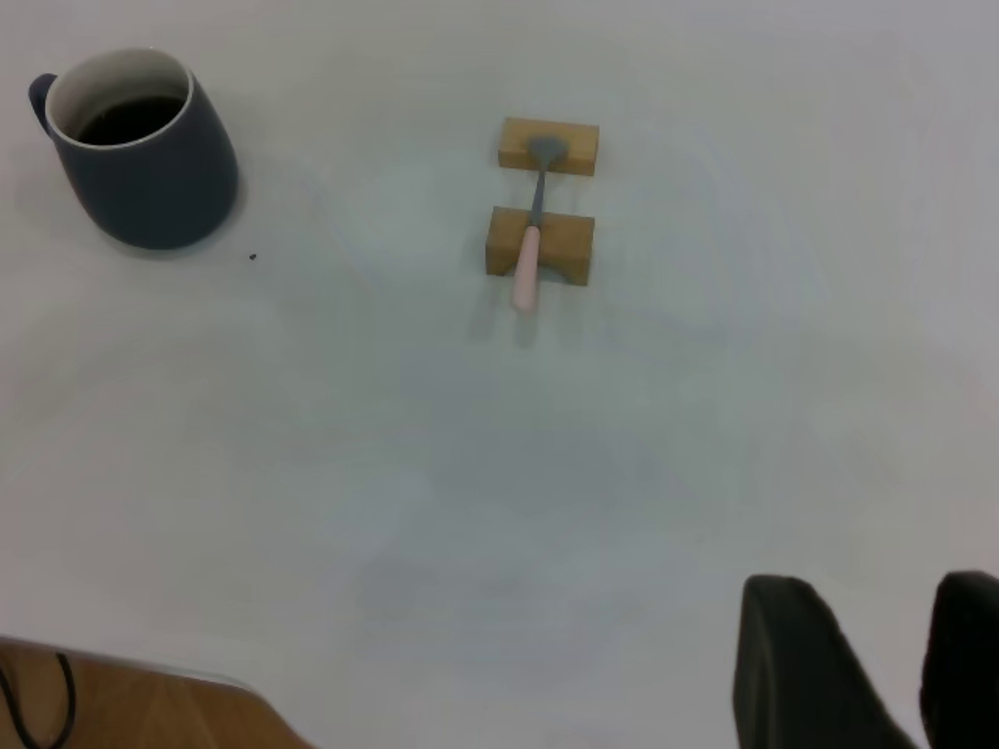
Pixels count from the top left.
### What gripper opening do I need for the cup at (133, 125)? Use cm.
9.0 centimeters.

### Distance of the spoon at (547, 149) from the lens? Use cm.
61.0 centimeters.

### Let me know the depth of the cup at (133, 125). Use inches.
22.6 inches.

